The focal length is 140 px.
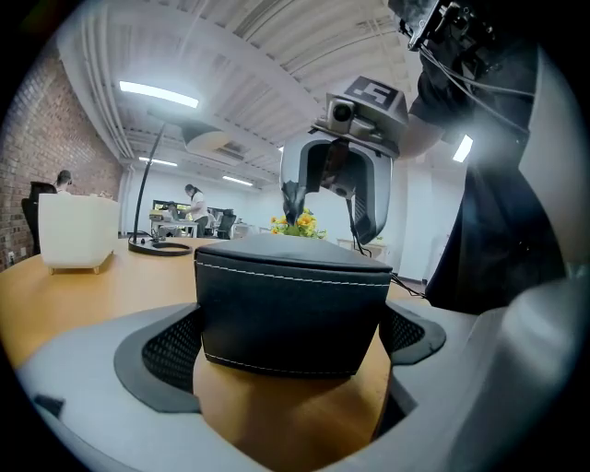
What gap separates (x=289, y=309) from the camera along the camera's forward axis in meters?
0.080

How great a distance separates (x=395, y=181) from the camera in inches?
110.57

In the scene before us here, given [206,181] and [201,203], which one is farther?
[206,181]

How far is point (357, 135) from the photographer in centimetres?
10.6

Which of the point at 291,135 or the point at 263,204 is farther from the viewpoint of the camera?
the point at 263,204

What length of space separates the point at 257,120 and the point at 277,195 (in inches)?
103.08

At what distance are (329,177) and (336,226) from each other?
351.5cm

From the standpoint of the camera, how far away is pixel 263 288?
82 mm

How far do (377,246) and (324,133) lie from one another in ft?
9.547

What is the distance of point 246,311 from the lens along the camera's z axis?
8.1 cm

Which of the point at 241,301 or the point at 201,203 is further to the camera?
the point at 201,203

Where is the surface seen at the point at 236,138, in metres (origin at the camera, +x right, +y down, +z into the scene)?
(-1.279, -2.043, 2.486)

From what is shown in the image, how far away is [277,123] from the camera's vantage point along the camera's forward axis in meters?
2.292

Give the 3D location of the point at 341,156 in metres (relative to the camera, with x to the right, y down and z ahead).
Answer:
(0.045, -0.078, 0.125)

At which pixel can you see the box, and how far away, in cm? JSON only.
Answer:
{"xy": [289, 303], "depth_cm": 8.1}

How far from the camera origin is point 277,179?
15.740 feet

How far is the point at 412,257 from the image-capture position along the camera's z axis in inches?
95.36

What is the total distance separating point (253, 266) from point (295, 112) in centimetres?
286.3
